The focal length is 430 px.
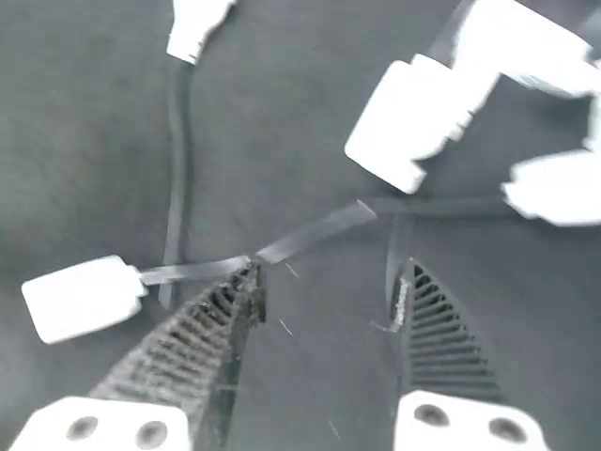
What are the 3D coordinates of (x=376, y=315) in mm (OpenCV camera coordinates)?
(42, 49, 220)

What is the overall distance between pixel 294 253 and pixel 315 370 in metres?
0.06

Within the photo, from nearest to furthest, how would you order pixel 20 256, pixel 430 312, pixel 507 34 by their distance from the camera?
1. pixel 430 312
2. pixel 507 34
3. pixel 20 256

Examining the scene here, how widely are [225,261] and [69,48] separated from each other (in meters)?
0.14

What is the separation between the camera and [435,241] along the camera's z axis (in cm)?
21.5

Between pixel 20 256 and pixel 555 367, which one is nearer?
pixel 555 367

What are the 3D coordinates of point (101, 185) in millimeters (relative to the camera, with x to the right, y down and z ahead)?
(-104, -18, 230)

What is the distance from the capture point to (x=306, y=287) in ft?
0.73

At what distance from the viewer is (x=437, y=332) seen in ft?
0.32

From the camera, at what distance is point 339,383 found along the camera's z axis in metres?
0.22

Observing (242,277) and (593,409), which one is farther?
(593,409)

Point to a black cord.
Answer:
[315, 230]

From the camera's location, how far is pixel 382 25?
21.0cm

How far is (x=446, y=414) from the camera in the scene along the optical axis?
74 millimetres

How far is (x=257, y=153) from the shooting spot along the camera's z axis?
220 millimetres

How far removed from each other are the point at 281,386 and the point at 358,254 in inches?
3.23

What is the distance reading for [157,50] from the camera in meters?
0.22

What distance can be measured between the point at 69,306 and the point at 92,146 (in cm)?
8.5
